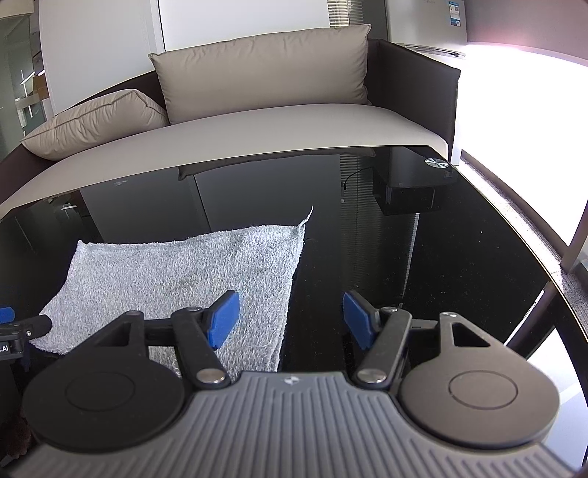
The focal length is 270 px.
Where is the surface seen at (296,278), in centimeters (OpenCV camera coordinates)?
(0.3, 3.8, 23.8)

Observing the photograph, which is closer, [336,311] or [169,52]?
[336,311]

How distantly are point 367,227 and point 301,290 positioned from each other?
0.350 feet

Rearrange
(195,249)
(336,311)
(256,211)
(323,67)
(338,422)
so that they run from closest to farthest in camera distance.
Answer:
(338,422), (336,311), (195,249), (256,211), (323,67)

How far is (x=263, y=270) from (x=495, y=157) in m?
1.51

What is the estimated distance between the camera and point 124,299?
0.743ft

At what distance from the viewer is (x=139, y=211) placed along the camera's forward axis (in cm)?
37.0

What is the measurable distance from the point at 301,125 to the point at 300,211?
657mm

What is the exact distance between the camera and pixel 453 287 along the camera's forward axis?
0.20 meters

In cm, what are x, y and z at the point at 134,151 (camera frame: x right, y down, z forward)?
(-61.0, -32.1, 89.3)

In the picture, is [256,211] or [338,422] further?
[256,211]

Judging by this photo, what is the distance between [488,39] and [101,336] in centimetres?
148.6

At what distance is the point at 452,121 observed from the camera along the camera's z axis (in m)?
0.61

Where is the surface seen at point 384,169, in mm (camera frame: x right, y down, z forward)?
(136, -98, 388)

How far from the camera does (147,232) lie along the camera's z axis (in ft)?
1.07

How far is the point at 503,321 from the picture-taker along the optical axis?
0.17 meters

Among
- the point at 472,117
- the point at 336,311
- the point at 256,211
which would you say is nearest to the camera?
the point at 336,311

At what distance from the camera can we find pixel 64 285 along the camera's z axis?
24.5 centimetres

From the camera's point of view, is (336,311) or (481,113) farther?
(481,113)

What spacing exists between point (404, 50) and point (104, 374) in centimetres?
108.6

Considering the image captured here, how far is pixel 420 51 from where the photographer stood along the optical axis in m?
1.01

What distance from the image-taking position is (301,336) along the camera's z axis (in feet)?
0.63

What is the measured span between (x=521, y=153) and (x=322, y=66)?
38.64 inches
